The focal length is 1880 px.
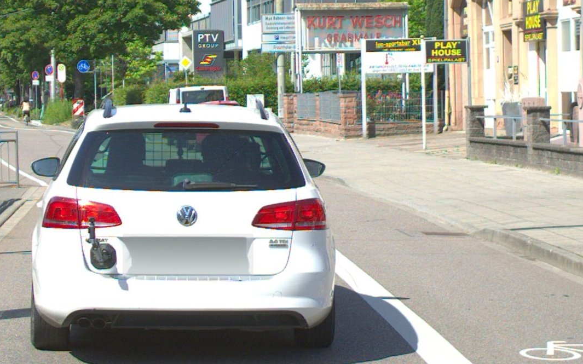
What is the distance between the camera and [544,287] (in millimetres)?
14491

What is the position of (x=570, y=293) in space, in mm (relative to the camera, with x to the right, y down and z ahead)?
(2087, 826, 14175)

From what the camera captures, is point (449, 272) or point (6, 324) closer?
point (6, 324)

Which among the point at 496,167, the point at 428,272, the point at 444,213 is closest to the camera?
the point at 428,272

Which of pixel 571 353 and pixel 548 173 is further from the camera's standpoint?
pixel 548 173

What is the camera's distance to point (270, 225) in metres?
9.63

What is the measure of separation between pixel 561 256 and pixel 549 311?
4058 mm

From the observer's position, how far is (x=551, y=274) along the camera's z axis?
15646mm

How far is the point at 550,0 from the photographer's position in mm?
44437

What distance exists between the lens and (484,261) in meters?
16.6

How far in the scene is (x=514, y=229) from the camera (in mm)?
19407

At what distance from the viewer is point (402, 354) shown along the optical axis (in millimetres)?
10876

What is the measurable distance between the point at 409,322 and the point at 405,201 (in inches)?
542

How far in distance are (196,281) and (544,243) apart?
28.9ft

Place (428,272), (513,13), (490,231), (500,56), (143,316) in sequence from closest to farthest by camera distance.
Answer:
(143,316), (428,272), (490,231), (513,13), (500,56)

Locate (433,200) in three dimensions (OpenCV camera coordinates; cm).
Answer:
(191, 24, 2536)

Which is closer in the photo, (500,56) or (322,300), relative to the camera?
(322,300)

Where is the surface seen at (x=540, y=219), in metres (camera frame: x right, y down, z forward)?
(2.74, 0.41, 20.82)

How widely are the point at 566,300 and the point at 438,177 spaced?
17.6 meters

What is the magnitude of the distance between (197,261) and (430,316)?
3.30 metres

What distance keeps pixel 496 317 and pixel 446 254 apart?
4.93 meters

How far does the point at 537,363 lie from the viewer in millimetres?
10632

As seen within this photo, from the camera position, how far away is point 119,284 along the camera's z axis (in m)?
9.60
